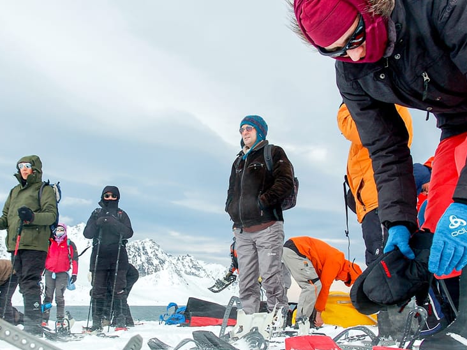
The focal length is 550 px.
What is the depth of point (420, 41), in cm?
205.2
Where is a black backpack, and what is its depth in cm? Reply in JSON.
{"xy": [270, 166], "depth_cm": 473.1}
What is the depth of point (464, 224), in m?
1.815
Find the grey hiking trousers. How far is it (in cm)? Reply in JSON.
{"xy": [262, 266], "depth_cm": 449.2}
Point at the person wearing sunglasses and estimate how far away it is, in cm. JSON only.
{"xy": [259, 216], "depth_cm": 453.1}
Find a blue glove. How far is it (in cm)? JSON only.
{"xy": [455, 239], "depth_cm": 181.2}
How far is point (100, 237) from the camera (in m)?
6.545
